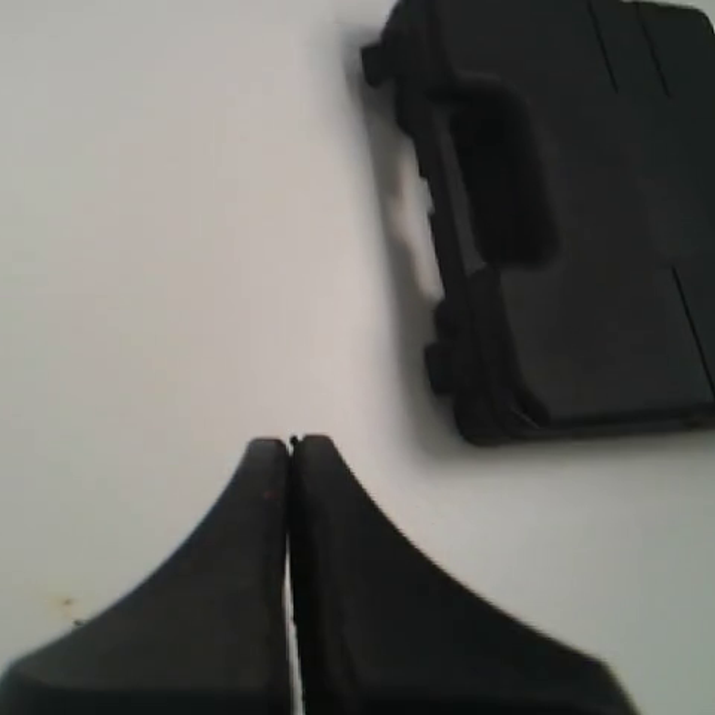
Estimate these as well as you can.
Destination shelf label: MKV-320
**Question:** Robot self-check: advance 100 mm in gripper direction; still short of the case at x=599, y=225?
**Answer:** Yes.

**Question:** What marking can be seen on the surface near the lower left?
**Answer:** There is a small brownish speck or stain there.

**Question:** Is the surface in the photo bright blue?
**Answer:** No, it's whitish.

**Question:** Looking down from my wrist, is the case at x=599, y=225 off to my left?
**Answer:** No.

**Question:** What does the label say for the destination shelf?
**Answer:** The destination shelf label is MKV-320.

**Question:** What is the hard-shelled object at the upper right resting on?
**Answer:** It is resting on a pale, smooth surface.

